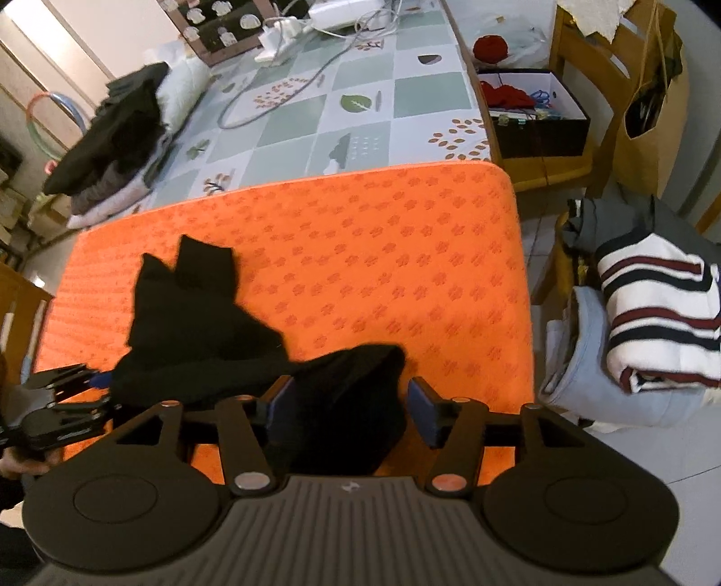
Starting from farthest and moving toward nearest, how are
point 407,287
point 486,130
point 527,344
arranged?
point 486,130, point 407,287, point 527,344

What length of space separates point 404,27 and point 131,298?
659mm

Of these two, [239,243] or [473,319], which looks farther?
[239,243]

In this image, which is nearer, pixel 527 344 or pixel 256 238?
pixel 527 344

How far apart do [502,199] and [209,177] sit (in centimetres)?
38.7

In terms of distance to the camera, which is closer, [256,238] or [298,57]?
[256,238]

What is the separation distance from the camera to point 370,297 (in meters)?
0.273

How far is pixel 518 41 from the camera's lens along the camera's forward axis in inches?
23.99

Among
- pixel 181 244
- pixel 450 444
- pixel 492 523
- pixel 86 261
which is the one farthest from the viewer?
pixel 86 261

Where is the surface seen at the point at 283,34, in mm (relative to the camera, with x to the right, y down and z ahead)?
(-137, -532, 496)

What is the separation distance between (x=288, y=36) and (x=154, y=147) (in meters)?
0.340

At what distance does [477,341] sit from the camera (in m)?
0.231

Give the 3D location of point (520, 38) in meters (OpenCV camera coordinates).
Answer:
(0.455, -0.715, 0.606)

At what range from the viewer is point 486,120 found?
1.044 feet

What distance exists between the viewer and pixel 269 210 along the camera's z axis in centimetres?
35.3

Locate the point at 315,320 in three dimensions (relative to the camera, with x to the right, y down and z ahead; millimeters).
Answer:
(-31, 14, 281)

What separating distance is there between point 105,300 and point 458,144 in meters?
0.523

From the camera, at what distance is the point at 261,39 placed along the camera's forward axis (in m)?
0.486

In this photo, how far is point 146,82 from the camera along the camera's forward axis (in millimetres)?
424

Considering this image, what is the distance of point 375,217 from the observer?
303 mm

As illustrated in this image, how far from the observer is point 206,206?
400mm

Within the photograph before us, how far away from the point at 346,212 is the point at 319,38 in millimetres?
533

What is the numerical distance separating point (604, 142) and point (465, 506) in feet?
2.799
